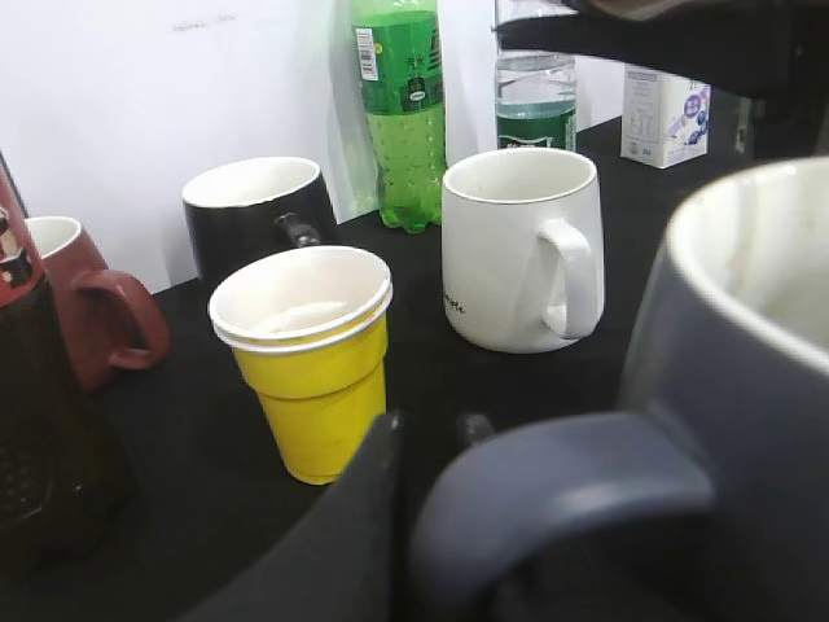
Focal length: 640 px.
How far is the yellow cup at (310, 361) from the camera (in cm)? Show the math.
True size ≈ 5.8 cm
Endpoints: (254, 391), (386, 322)
Size in the image = √((386 − 254)² + (391 − 322)²) = 149 px
Distance = focal length × true size ÷ size in the image = 640 × 5.8 ÷ 149 = 24.9 cm
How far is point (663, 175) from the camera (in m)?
0.53
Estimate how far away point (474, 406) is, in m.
0.30
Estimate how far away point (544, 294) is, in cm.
31.4
